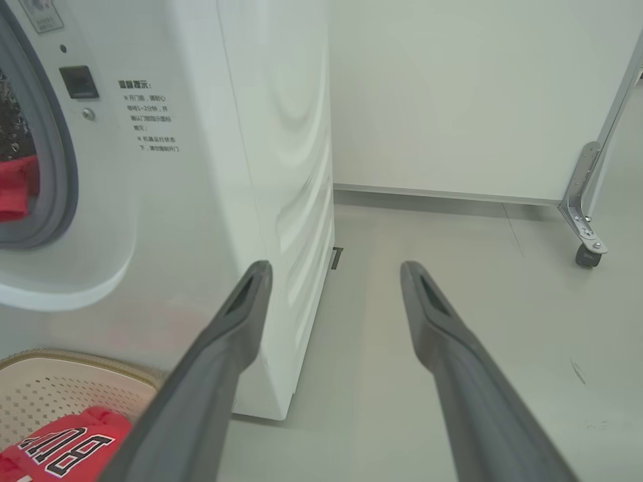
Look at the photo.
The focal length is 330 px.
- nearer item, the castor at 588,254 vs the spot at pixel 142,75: the spot at pixel 142,75
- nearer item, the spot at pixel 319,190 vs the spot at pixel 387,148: the spot at pixel 319,190
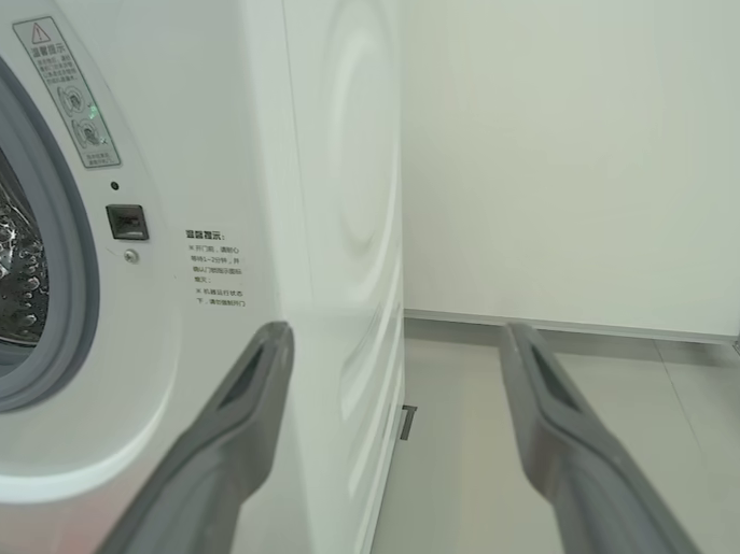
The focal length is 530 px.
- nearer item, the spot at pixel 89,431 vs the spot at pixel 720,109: the spot at pixel 89,431
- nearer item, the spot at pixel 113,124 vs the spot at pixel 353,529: the spot at pixel 113,124
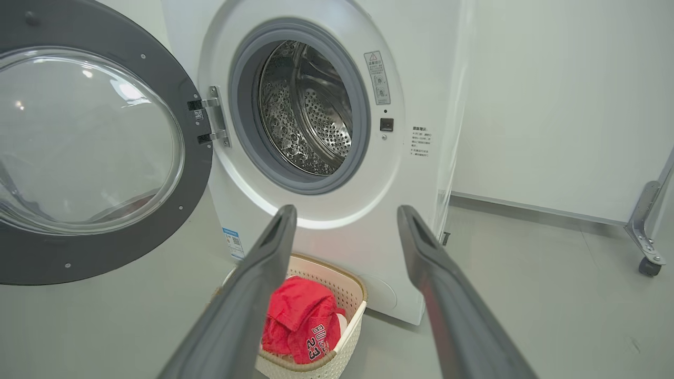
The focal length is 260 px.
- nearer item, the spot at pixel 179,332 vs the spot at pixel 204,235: the spot at pixel 179,332
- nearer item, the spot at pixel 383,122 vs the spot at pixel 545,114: the spot at pixel 383,122
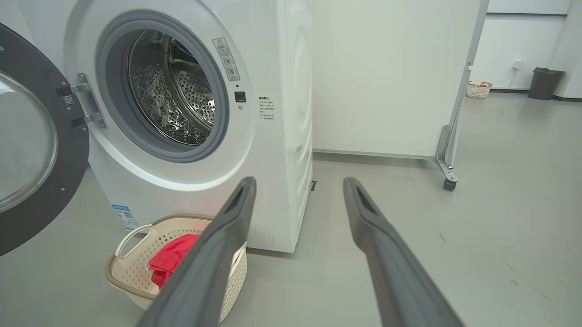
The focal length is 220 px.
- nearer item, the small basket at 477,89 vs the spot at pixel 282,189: the spot at pixel 282,189
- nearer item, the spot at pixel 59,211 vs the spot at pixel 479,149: the spot at pixel 59,211
